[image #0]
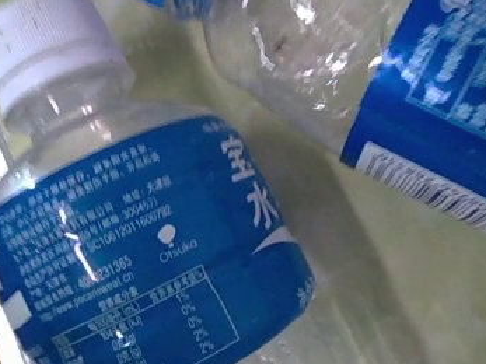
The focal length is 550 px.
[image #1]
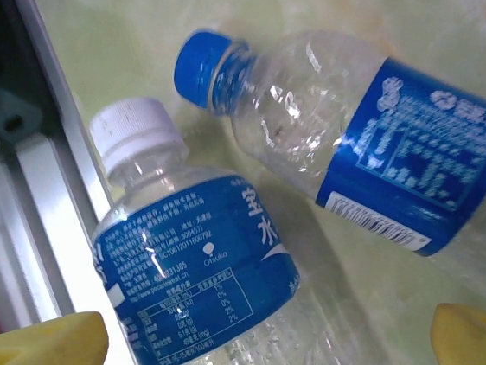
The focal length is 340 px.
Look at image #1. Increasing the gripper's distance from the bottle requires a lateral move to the left.
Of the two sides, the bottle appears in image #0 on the right.
